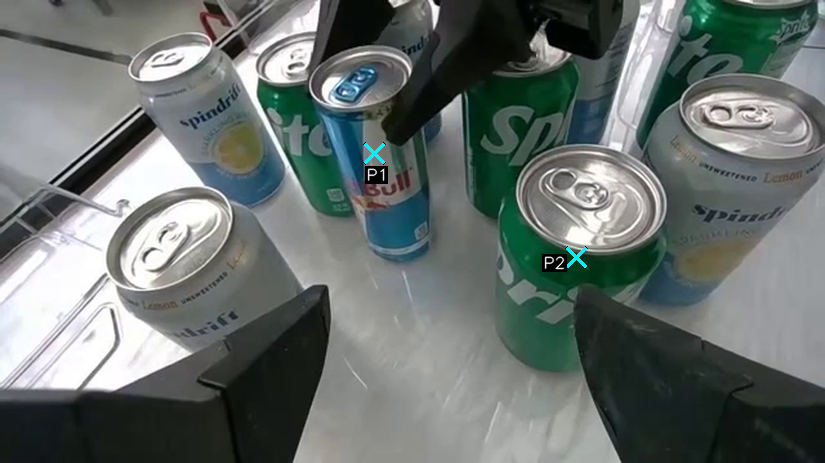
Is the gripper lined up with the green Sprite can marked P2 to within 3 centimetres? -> no
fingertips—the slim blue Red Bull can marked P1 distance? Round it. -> 13 centimetres away.
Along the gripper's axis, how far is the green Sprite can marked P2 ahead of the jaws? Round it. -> Around 4 centimetres to go.
